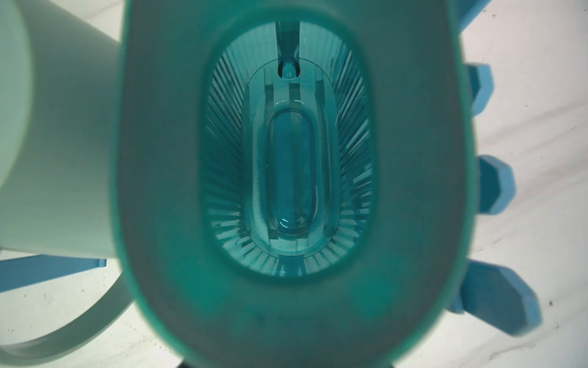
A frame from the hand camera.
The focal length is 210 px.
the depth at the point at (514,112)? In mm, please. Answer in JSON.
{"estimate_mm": 250}
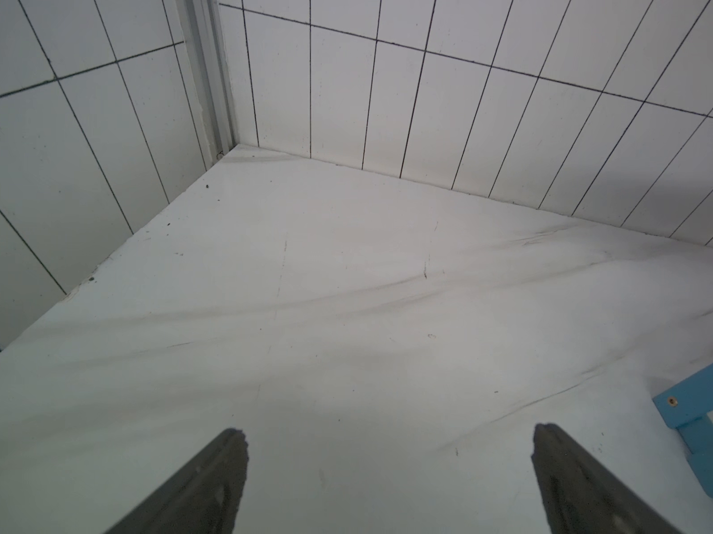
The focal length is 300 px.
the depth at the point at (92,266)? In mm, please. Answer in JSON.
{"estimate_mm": 282}
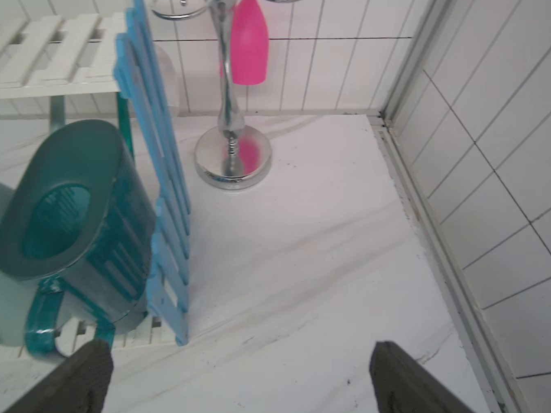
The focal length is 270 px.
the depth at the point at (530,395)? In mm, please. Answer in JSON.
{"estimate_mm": 383}
